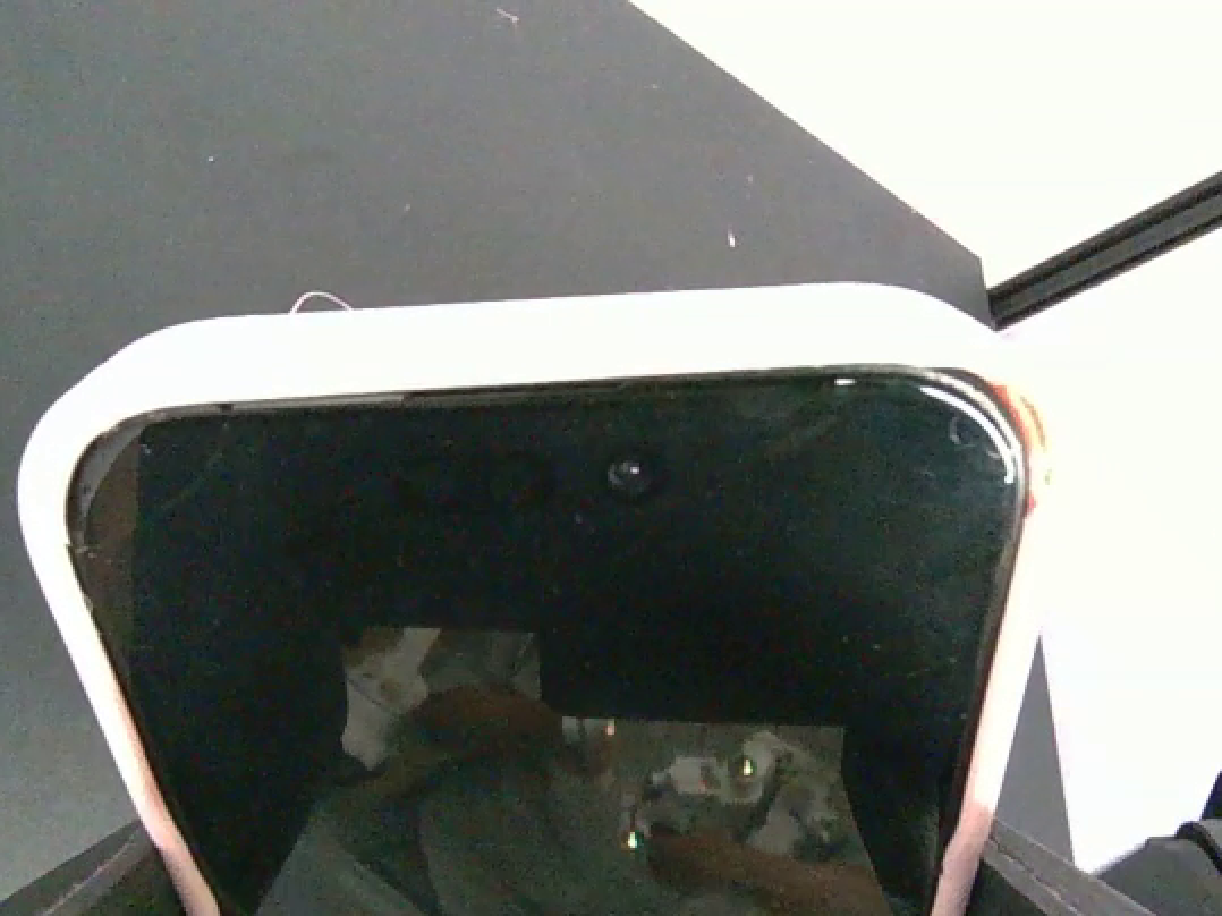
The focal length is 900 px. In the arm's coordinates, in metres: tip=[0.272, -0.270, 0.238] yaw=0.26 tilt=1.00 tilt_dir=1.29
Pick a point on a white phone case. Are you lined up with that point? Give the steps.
White phone case: pixel (359, 357)
Where the gripper would land, going straight down: (569, 858)
Gap right in the image ≈ -0.040 m
Gap up in the image ≈ 0.032 m
Image right, in the arm's axes = (cos(yaw), sin(yaw)) = (cos(0.26), sin(0.26)) = (0.966, 0.257)
Image up, in the arm's axes = (-sin(yaw), cos(yaw)) = (-0.257, 0.966)
Move = gap right · image right + gap up · image up = -0.040 · (0.966, 0.257) + 0.032 · (-0.257, 0.966) = (-0.047, 0.021) m
Target = tip + move = (0.272, -0.270) + (-0.047, 0.021) = (0.225, -0.249) m
Length of the move = √((-0.047)² + 0.021²) = 0.051 m
Lined up (within 0.02 m)? 0.051 ≥ 0.02, so no
